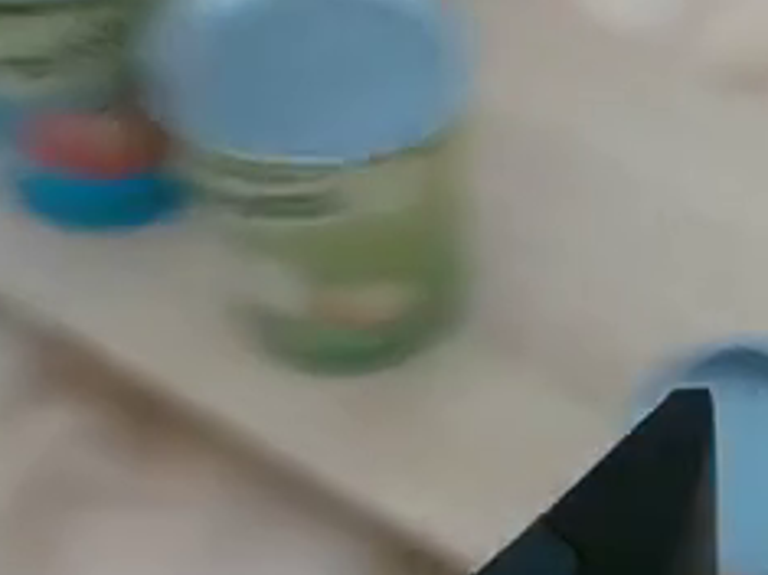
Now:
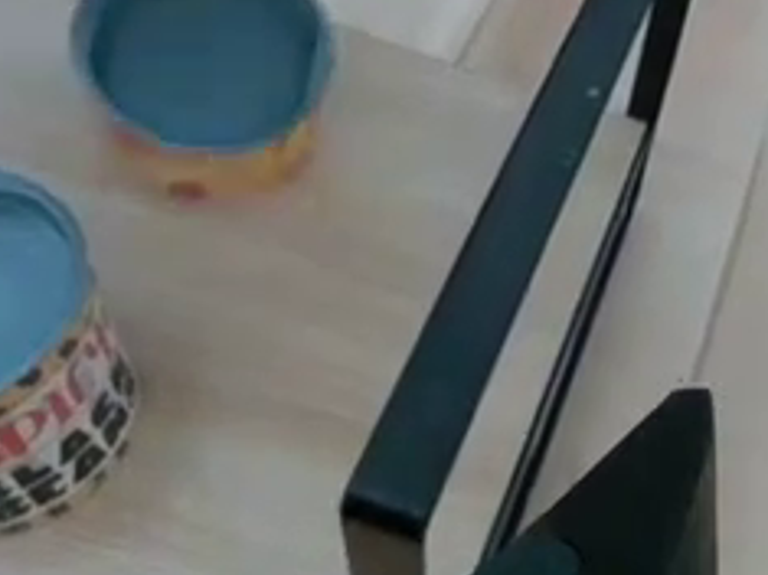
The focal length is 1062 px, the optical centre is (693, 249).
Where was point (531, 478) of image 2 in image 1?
out of view
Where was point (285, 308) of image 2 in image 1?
out of view
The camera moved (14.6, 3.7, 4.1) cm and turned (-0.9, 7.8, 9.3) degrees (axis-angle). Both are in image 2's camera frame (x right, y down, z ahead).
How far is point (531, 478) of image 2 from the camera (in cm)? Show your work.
Match in image 1: out of view, so can't triangulate
Depth by eye ≈ 31.8 cm
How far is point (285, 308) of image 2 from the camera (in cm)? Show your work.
Match in image 1: out of view, so can't triangulate
Depth by eye ≈ 28.9 cm
